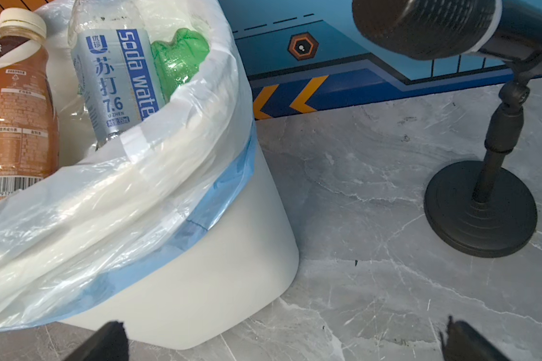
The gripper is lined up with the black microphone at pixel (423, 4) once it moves 5.6 cm right and 7.9 cm up.
